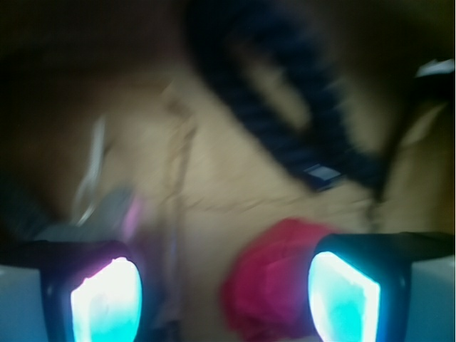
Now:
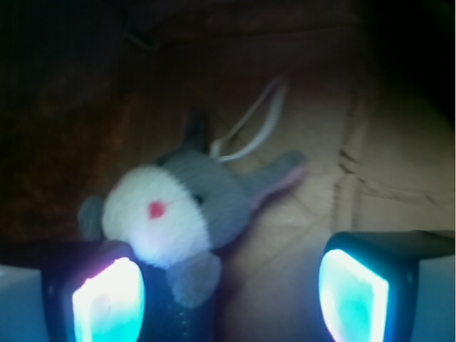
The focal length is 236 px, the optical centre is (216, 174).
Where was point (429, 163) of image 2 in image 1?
[236, 178]
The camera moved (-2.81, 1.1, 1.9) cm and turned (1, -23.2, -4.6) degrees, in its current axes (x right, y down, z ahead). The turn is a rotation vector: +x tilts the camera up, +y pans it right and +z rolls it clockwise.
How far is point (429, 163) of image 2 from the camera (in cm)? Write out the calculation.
Same point in image 1: (236, 178)
Lens distortion: too large to triangulate
Depth: about 8.4 cm
